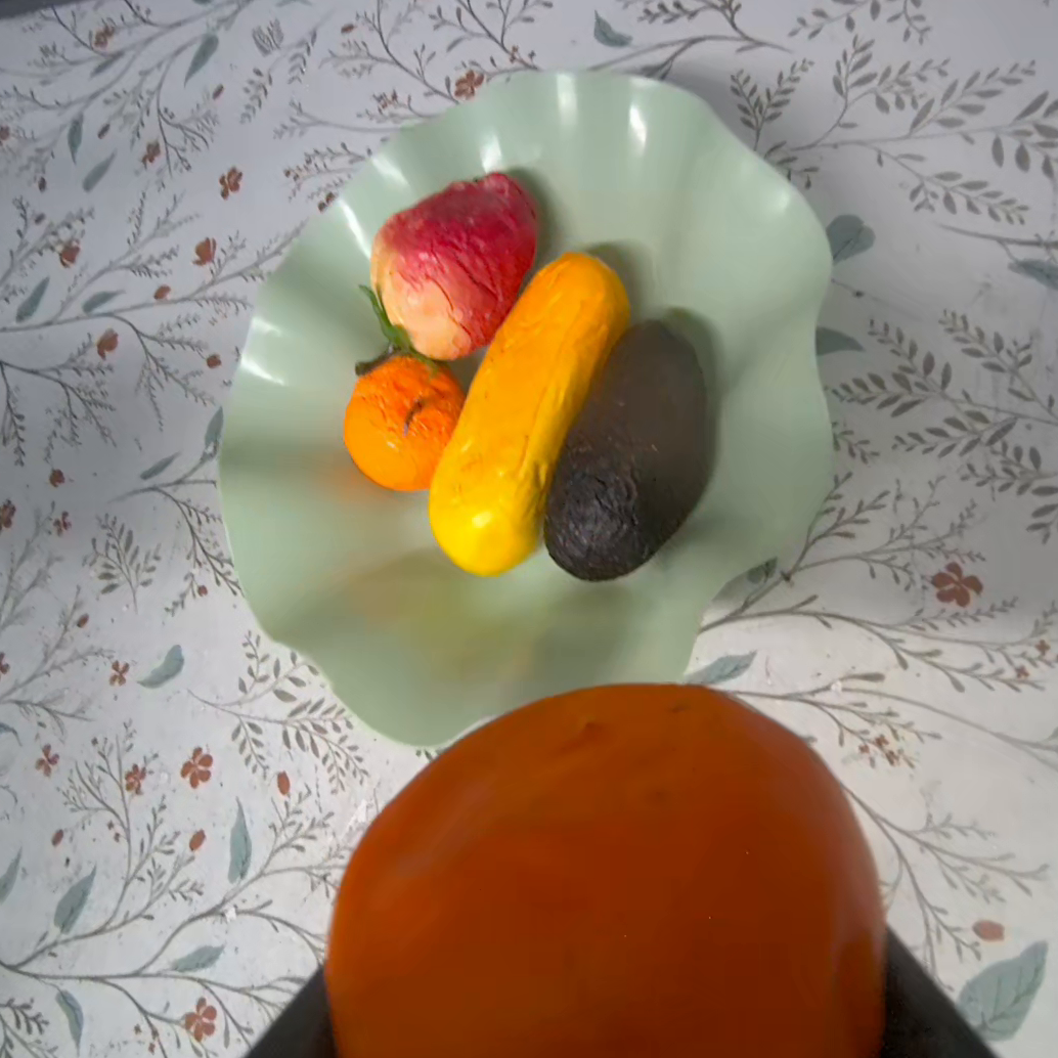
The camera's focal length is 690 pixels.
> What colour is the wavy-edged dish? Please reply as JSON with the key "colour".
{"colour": "pale green"}
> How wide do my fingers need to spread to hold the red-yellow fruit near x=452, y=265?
6.3 centimeters.
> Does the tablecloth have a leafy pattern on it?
Yes, it does.
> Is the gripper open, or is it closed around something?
Closed around an orange object.
